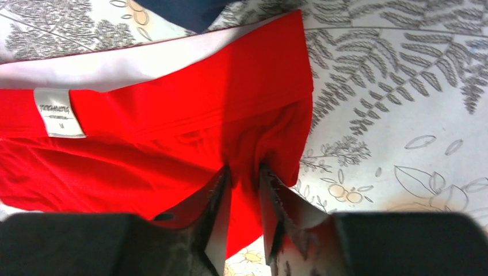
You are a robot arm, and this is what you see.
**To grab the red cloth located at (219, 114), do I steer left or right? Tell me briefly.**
I'm going with left.

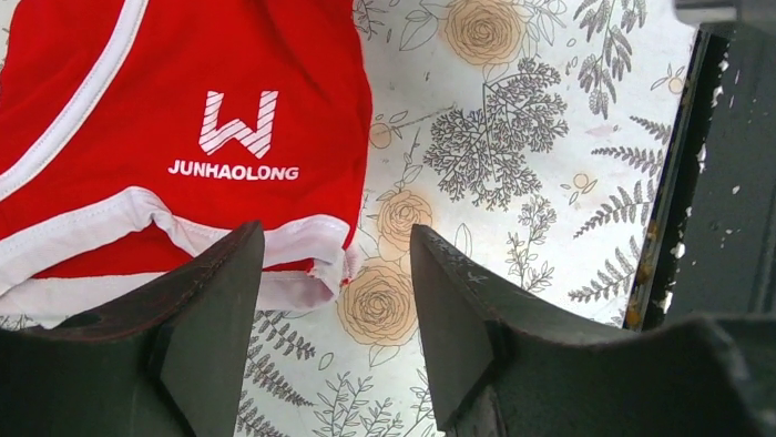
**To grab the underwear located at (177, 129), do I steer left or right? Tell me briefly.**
I'm going with left.

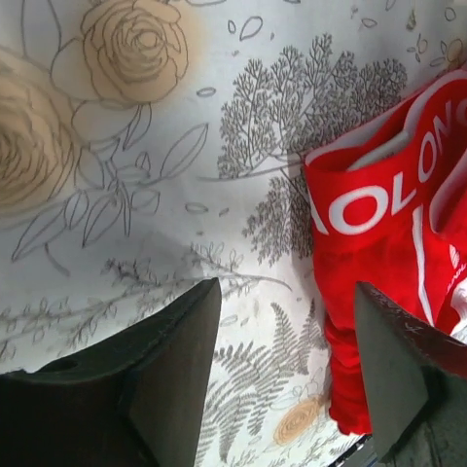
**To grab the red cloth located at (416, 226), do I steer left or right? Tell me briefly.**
I'm going with right.

